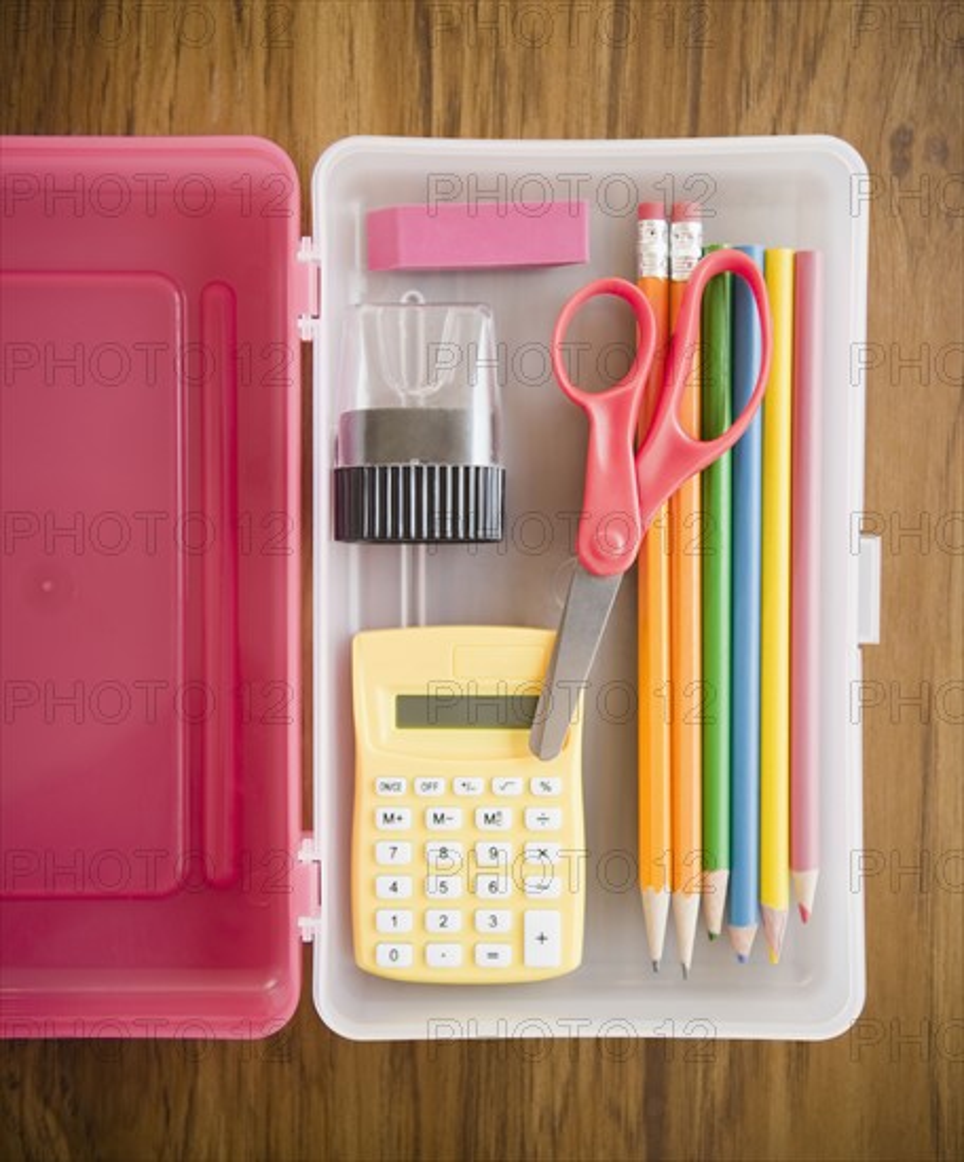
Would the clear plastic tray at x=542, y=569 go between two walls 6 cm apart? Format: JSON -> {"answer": false}
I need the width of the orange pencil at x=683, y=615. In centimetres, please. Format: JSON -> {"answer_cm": 0.6}
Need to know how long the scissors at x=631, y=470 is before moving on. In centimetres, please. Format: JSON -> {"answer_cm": 12.5}
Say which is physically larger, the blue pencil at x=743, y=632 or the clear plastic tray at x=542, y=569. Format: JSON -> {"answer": "clear plastic tray"}
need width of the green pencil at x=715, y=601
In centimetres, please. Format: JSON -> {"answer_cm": 0.6}
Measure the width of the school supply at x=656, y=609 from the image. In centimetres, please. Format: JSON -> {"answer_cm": 0.6}
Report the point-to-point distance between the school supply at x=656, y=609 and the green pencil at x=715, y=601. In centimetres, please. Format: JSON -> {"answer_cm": 1.5}
